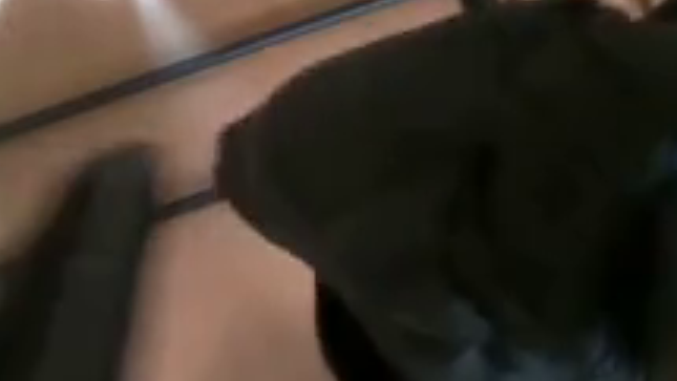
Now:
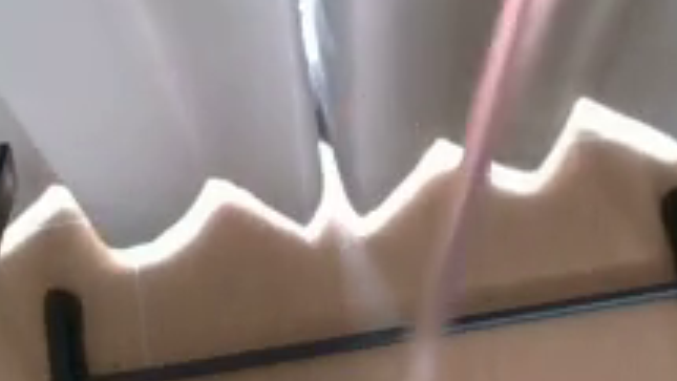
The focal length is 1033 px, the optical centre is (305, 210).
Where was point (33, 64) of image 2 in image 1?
out of view
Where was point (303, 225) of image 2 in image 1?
out of view
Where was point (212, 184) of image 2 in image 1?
out of view
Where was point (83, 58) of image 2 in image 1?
out of view
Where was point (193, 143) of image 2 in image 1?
out of view
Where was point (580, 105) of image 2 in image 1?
out of view
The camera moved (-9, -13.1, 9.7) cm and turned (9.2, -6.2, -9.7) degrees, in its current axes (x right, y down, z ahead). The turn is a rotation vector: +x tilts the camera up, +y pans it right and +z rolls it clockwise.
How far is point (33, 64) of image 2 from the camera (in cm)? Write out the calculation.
In image 1: out of view, so can't triangulate
Depth ≈ 80.6 cm
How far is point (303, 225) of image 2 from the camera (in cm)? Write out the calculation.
In image 1: out of view, so can't triangulate
Depth ≈ 126.1 cm
